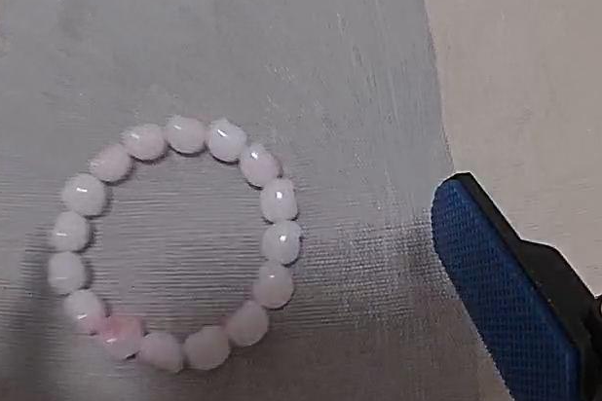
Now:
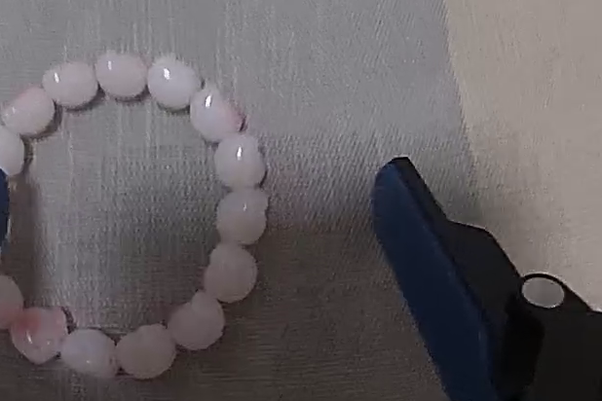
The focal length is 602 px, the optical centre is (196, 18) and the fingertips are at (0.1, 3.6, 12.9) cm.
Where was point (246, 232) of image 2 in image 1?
[284, 255]
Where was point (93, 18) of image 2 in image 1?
[160, 89]
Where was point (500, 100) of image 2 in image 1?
[483, 153]
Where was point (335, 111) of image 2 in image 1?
[354, 162]
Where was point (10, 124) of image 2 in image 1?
[95, 172]
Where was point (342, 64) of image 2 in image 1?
[359, 126]
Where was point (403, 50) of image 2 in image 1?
[408, 114]
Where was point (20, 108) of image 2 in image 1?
[104, 160]
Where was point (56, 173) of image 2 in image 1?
[132, 209]
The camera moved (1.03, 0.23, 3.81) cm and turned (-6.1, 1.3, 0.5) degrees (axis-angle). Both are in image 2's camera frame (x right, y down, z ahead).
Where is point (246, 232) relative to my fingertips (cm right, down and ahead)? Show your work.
Match in image 1: (284, 255)
Lens distortion: too large to triangulate
Depth by eye ~ 11.6 cm
Right of the camera ~ 1.0 cm
Down from the camera ~ 4.3 cm
Offset = (right, down, depth) - fingertips = (1.0, 4.3, 11.6) - (0.1, 3.6, 12.9) = (0.9, 0.7, -1.3) cm
Between the fingers? yes
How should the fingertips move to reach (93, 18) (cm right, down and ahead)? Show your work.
Match in image 1: (160, 89)
Lens distortion: small
With the camera's turn undone = (160, 89) rotated by (6.1, -1.3, -0.5) degrees = (147, 25)
Parallax in x = 147 - 93 = 54 px
Pixels from centre = 147 - 196 = -49 px
Depth = (focal length * move right - pixels from centre * move ahead) / parallax = (602 * 1.03 - (-49) * 3.81) / 54 = (620.06 - (-186.69)) / 54 = 806.75 / 54 = 14.9 cm
Right of the camera = (x - centre x) * depth / focal length = (93 - 196) * 14.9 / 602 = -2.5 cm
Down from the camera = (y - centre y) * depth / focal length = (18 - 18) * 14.9 / 602 = 0.0 cm
Offset = (right, down, depth) - fingertips = (-2.5, 0.0, 14.9) - (0.1, 3.6, 12.9) = (-2.6, -3.6, 2.0) cm
Between the fingers? no
